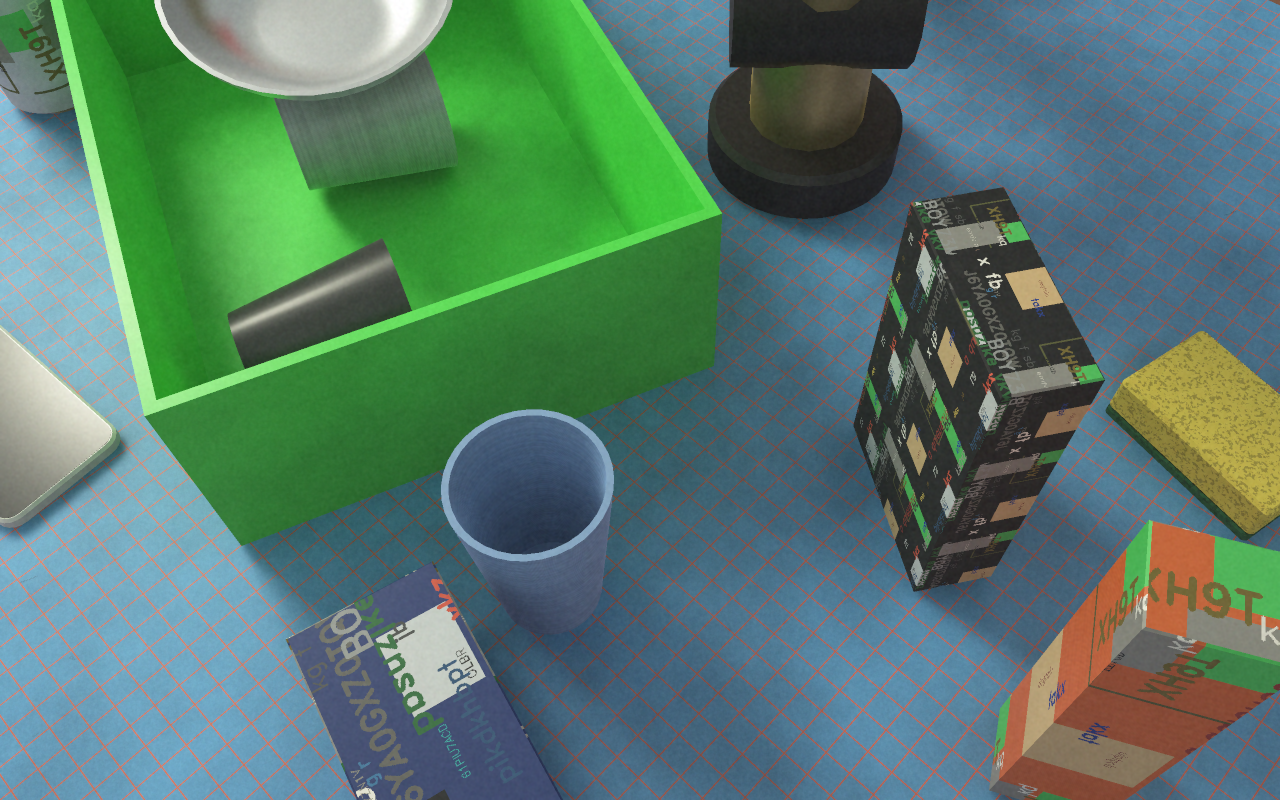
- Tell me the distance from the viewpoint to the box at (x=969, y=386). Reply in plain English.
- Roughly 409 mm.
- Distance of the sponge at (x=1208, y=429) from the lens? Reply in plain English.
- Close to 535 mm.
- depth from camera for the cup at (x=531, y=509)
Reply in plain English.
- Depth: 514 mm.
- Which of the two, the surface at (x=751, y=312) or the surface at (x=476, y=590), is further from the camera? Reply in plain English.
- The surface at (x=751, y=312) is deeper.
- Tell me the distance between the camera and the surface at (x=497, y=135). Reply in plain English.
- 696 mm.
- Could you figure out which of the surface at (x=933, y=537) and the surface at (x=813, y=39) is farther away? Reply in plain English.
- The surface at (x=813, y=39) is the more distant one.
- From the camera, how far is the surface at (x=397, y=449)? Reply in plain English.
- I'd estimate 537 mm.
